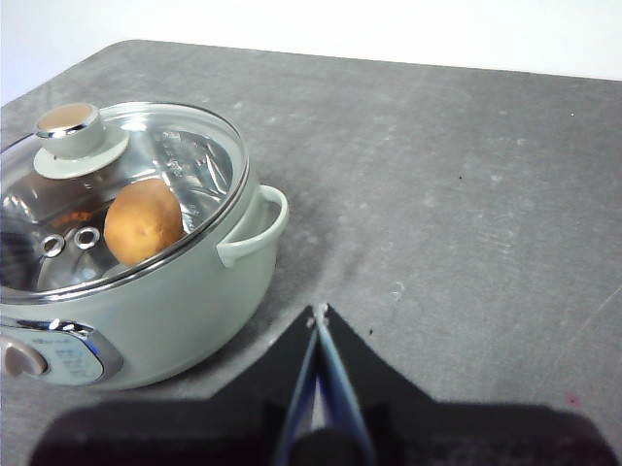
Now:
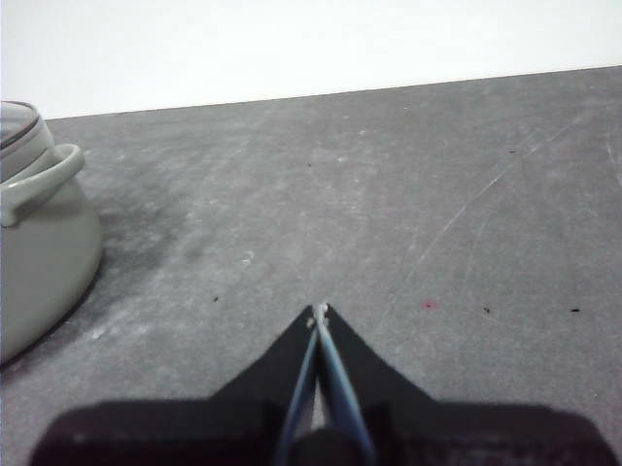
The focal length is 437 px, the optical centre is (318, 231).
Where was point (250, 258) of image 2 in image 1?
[400, 291]
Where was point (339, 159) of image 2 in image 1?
[493, 177]
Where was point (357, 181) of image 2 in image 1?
[511, 214]
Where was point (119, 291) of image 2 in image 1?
[286, 297]
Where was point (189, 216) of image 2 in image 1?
[341, 219]
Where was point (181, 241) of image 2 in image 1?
[336, 251]
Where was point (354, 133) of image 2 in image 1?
[511, 141]
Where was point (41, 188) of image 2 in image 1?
[260, 246]
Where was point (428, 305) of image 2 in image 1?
[571, 400]
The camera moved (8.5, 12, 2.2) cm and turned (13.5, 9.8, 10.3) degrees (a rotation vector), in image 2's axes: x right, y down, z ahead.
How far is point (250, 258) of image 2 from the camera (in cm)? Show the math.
Match in image 1: (400, 291)
Lens distortion: small
With the camera's turn undone = (400, 291) rotated by (-13.5, -9.8, -10.3) degrees = (346, 389)
Disparity in y = 389 − 258 = 131 px
Pixels from centre = 389 − 231 = 158 px
Depth = (focal length × move down − pixels from centre × move ahead) / disparity = (437 × 12 − 158 × 2.2) / 131 = (5244 − 347.6) / 131 = 4896.4 / 131 = 37.4 cm
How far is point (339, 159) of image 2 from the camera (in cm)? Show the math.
Match in image 1: (493, 177)
Lens distortion: small
With the camera's turn undone = (493, 177) rotated by (-13.5, -9.8, -10.3) degrees = (408, 258)
Disparity in y = 258 − 159 = 99 px
Pixels from centre = 258 − 231 = 27 px
Depth = (focal length × move down − pixels from centre × move ahead) / disparity = (437 × 12 − 27 × 2.2) / 99 = (5244 − 59.4) / 99 = 5184.6 / 99 = 52.4 cm
